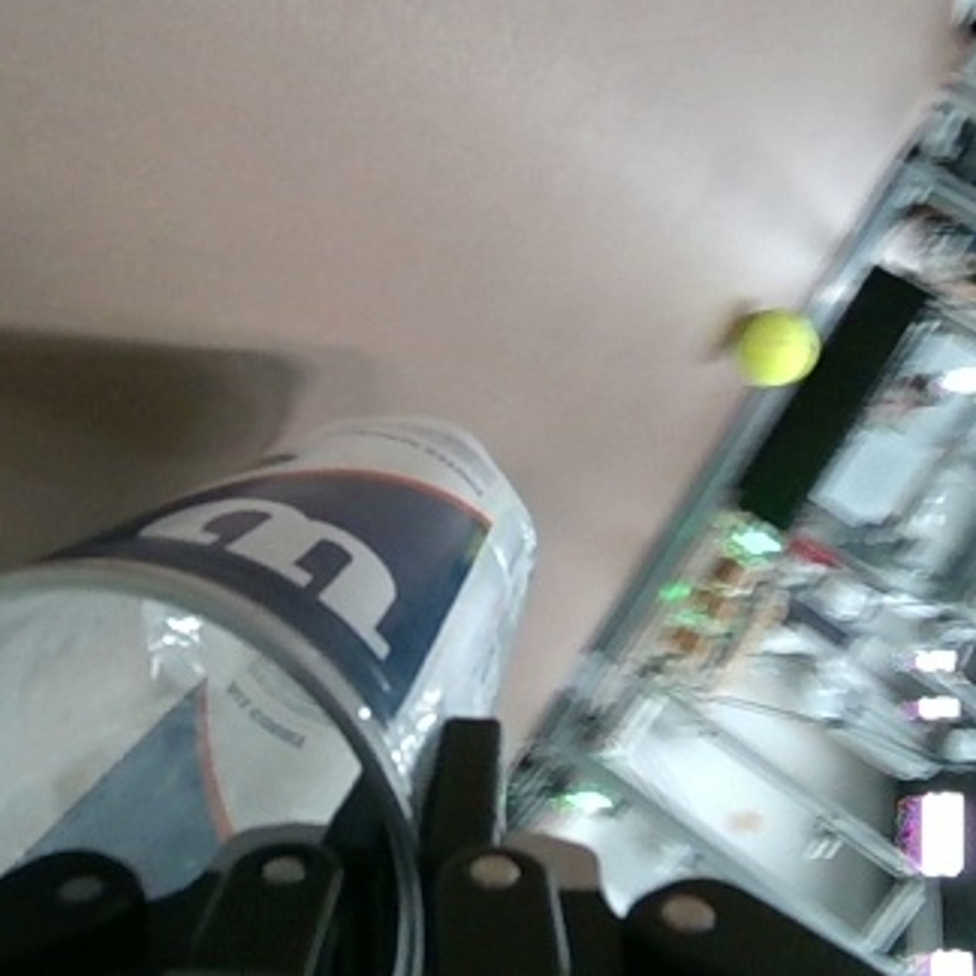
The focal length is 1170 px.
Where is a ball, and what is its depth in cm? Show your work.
Pixel: (775, 344)
Opposite edges: (736, 360), (813, 334)
Apparent size = √((813 - 736)² + (360 - 334)²) = 81 px
Physical size ≈ 6.2 cm
Depth = focal length · physical size / apparent size = 1170 · 6.2 / 81 = 89.6 cm
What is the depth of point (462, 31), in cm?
29.2
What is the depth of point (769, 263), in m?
0.908
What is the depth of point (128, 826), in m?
0.185
